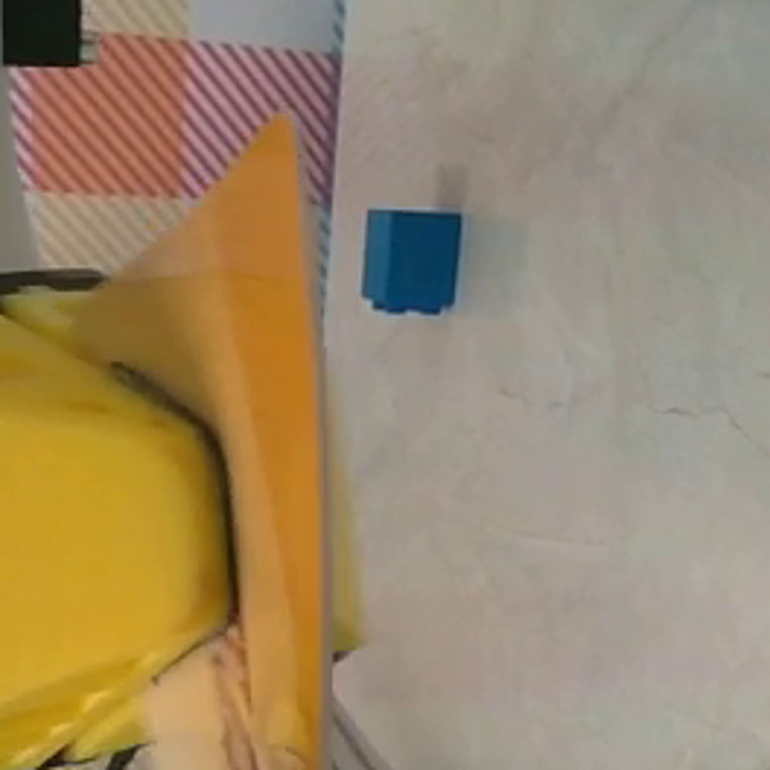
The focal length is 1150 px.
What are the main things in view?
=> Blue block, orange gripper part, yellow object, patterned cloth
What does the small blue cube at column 409, row 258 measure across? Tell me briefly.
=> Close to 4.0 centimetres.
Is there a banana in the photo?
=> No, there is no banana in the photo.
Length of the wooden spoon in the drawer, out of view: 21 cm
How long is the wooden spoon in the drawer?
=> The wooden spoon in the drawer is 21 cm long.
How far does the small blue cube at column 409, row 258 lie from the point of view of this shot? Tell me briefly.
=> 48.7 centimetres or so.
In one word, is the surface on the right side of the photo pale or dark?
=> Pale
